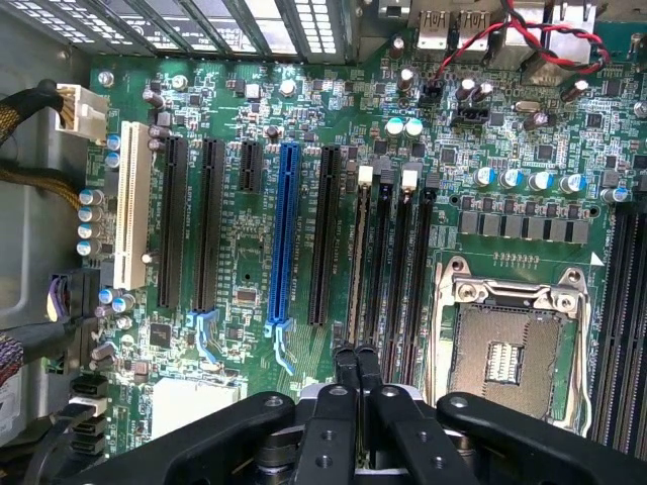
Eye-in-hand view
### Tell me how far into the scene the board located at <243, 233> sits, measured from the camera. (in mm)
about 212 millimetres

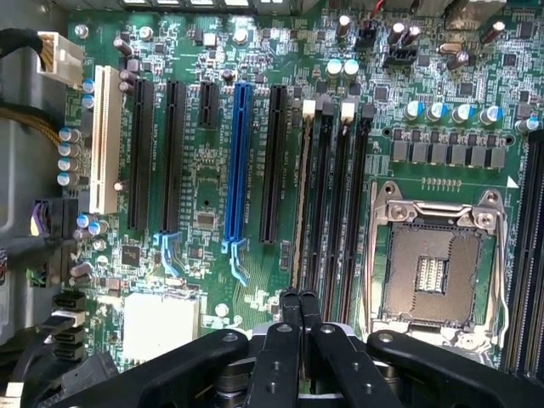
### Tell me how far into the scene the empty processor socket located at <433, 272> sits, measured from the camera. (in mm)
about 191 millimetres

